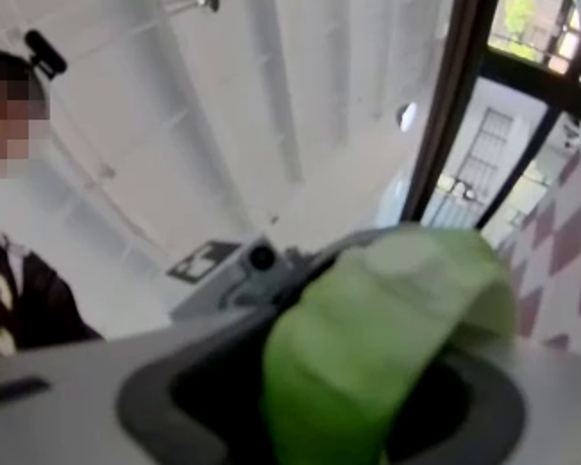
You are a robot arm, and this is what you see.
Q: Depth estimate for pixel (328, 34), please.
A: 3.84 m.
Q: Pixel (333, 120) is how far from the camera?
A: 5.48 m.
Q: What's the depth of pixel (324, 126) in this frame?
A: 5.33 m.
